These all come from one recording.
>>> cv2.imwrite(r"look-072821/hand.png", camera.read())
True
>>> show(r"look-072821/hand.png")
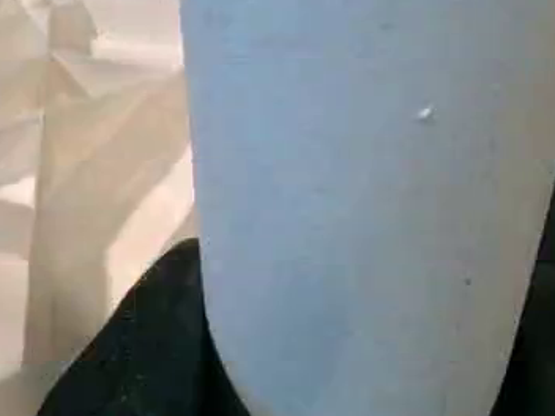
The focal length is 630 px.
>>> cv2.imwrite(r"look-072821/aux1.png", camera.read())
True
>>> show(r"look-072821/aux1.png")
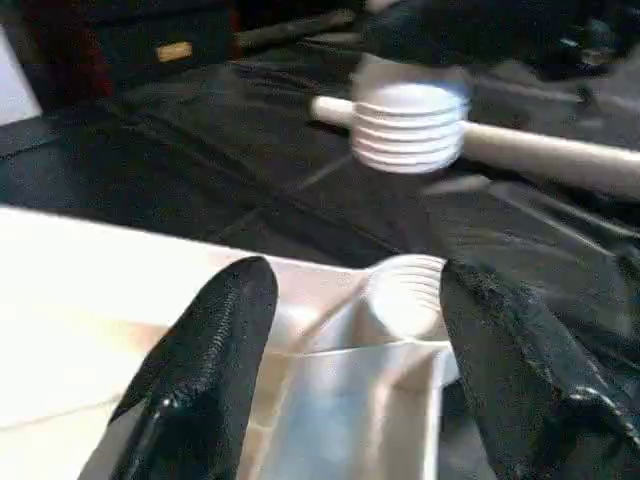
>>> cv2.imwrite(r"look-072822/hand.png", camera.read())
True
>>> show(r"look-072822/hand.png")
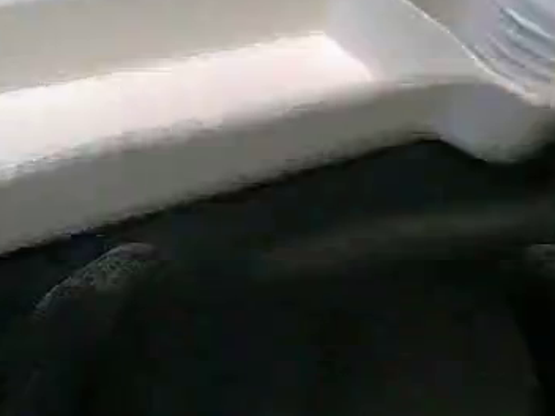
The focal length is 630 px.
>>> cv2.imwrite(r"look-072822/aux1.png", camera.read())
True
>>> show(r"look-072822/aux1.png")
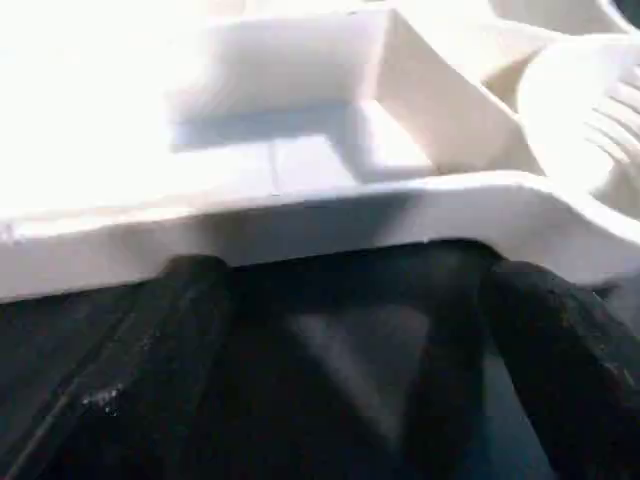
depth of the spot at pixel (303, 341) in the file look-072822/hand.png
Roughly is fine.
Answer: 17 cm
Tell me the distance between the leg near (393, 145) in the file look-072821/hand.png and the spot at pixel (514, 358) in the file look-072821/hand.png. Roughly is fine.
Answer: 4 cm
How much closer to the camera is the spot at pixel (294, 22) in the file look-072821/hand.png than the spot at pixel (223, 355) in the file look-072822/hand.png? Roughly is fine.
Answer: 11 cm
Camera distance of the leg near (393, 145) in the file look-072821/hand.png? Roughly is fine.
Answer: 6 cm
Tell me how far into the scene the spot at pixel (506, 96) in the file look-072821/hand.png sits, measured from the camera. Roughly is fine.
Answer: 6 cm
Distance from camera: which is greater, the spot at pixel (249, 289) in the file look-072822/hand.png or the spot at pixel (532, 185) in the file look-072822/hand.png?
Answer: the spot at pixel (532, 185) in the file look-072822/hand.png
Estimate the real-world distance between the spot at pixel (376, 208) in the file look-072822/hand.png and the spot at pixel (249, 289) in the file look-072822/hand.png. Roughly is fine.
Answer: 5 cm
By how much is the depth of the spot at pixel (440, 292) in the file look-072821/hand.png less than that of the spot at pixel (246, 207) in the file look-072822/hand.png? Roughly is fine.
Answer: 12 cm
